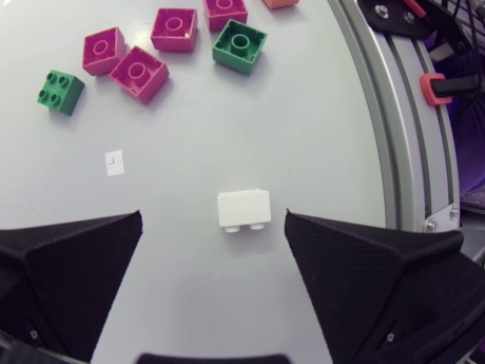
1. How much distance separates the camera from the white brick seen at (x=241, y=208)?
5.5 in
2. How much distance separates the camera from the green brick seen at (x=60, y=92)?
6.4 in
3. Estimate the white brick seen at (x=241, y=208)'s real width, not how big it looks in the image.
0.8 in
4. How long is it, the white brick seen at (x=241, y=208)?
1.2 in
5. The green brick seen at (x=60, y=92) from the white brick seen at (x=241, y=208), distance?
6.5 in
